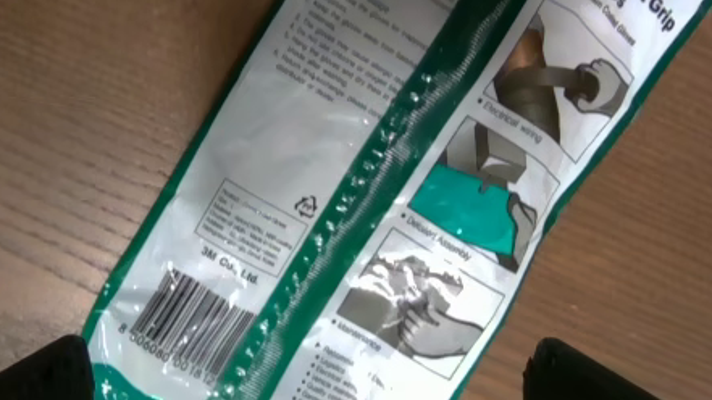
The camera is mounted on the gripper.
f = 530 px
<question>How far do the arm's fingertips sit from the green glove pack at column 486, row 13, in cm? Leave out the unit.</question>
<answer>13.8</answer>
<question>Along the approach direction, how far must the gripper still advance to reach the barcode, in cm? Leave out the unit.</question>
<answer>7.7</answer>
<question>Does the end effector need a leftward or rightward shift to align with the barcode?</question>
<answer>left</answer>
